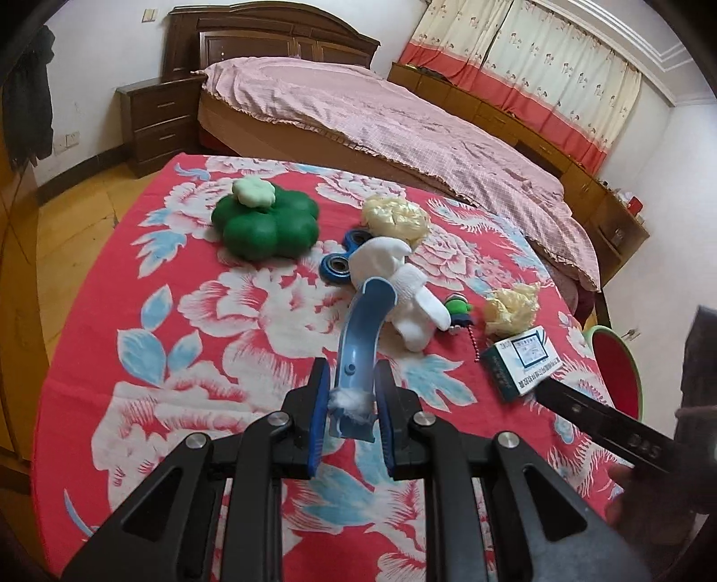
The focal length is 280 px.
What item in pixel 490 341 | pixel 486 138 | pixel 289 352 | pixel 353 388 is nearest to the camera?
pixel 353 388

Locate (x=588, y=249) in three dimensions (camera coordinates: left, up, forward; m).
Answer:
(-0.740, 0.149, 0.635)

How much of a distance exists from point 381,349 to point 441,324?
4.6cm

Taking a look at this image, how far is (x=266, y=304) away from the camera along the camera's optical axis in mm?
187

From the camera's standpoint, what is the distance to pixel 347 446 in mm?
141

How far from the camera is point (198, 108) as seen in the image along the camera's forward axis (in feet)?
3.382

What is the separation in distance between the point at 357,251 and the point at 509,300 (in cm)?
14.3

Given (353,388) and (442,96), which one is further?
(442,96)

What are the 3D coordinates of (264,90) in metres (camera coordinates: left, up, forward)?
(0.395, 0.894, 0.900)

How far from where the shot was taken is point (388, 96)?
140.9 cm

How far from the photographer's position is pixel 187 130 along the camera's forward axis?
1.085 m

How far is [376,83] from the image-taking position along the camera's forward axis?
1.655 meters

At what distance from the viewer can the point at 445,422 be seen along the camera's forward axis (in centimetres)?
7.5

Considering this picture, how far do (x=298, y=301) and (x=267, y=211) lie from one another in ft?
0.264

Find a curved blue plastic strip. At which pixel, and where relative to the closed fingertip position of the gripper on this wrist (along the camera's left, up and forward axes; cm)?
[363, 323], offset (-0.4, 2.2, -0.4)

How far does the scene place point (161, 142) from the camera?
101.1cm

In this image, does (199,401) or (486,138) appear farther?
(486,138)

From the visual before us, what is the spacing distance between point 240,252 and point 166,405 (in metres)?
0.123

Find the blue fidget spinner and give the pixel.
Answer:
[345, 255]
